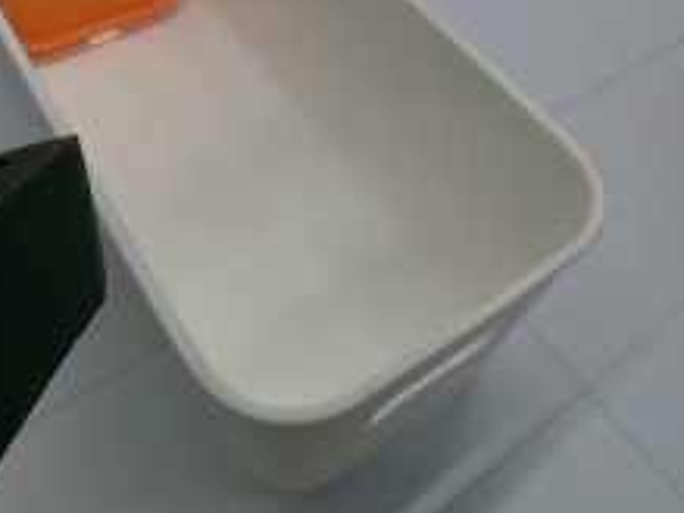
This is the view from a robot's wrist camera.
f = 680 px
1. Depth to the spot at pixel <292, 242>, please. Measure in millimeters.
Approximately 244 mm
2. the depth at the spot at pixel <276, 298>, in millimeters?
Approximately 233 mm
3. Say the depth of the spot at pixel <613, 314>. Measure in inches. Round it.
Approximately 9 in
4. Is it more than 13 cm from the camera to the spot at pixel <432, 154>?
Yes
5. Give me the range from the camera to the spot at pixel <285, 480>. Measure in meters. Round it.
Approximately 0.18 m
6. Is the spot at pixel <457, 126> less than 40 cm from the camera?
Yes
